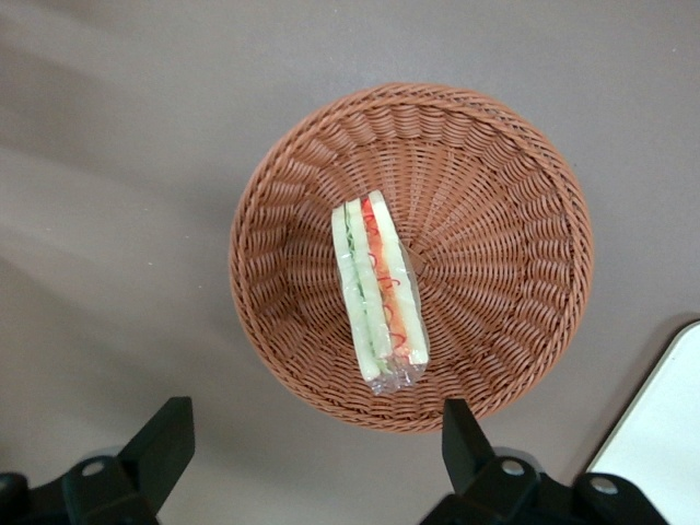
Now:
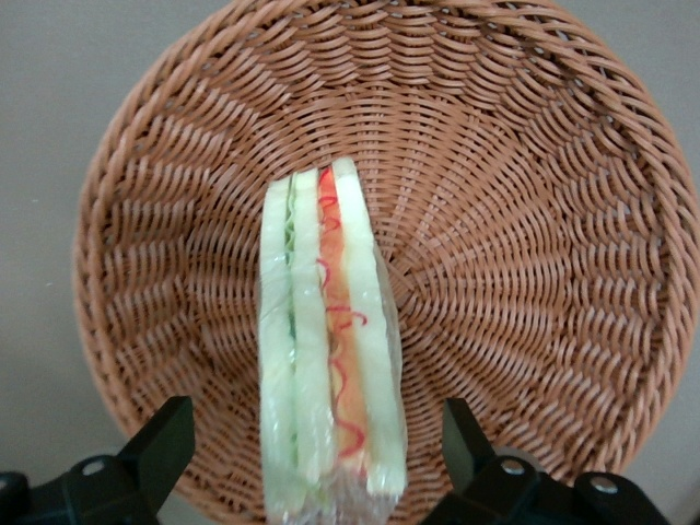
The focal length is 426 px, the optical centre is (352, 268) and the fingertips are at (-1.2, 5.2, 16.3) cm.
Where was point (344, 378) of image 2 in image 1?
[392, 312]
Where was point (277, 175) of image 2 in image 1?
[335, 204]
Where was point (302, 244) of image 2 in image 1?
[358, 245]
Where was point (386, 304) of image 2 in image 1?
[409, 273]
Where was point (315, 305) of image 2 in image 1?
[371, 278]
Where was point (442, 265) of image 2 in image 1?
[441, 245]
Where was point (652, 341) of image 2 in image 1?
[570, 275]
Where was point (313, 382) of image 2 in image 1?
[376, 316]
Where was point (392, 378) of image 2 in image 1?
[416, 310]
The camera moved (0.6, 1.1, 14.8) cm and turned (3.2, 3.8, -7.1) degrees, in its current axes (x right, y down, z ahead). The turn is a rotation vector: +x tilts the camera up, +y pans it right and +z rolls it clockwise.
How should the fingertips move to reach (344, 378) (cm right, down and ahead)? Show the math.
Match in image 1: (392, 312)
Lens distortion: small
With the camera's turn undone = (392, 312) rotated by (-3.2, -3.8, 7.1) degrees = (357, 339)
Shift in y = 339 - 378 = -39 px
Pixels from centre = 339 - 268 = 71 px
Depth = (focal length * move down - pixels from centre * move ahead) / shift = (426 * 1.1 - 71 * 14.8) / (-39) = (468.6 - 1050.8) / (-39) = -582.2 / (-39) = 14.9 cm
Right of the camera = (x - centre x) * depth / focal length = (344 - 352) * 14.9 / 426 = -0.3 cm
Down from the camera = (y - centre y) * depth / focal length = (378 - 268) * 14.9 / 426 = 3.8 cm
Offset = (right, down, depth) - fingertips = (-0.3, 3.8, 14.9) - (-1.2, 5.2, 16.3) = (0.9, -1.4, -1.4) cm
Is that point where the fingertips would close? maybe
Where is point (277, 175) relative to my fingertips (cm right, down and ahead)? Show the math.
Match in image 1: (335, 204)
Lens distortion: small
With the camera's turn undone = (335, 204) rotated by (-3.2, -3.8, 7.1) degrees = (313, 225)
Shift in y = 225 - 175 = 50 px
Pixels from centre = 225 - 268 = -43 px
Depth = (focal length * move down - pixels from centre * move ahead) / shift = (426 * 1.1 - (-43) * 14.8) / 50 = (468.6 - (-636.4)) / 50 = 1105 / 50 = 22.1 cm
Right of the camera = (x - centre x) * depth / focal length = (277 - 352) * 22.1 / 426 = -3.9 cm
Down from the camera = (y - centre y) * depth / focal length = (175 - 268) * 22.1 / 426 = -4.8 cm
Offset = (right, down, depth) - fingertips = (-3.9, -4.8, 22.1) - (-1.2, 5.2, 16.3) = (-2.7, -10.0, 5.8) cm
Is that point where the fingertips would close? no
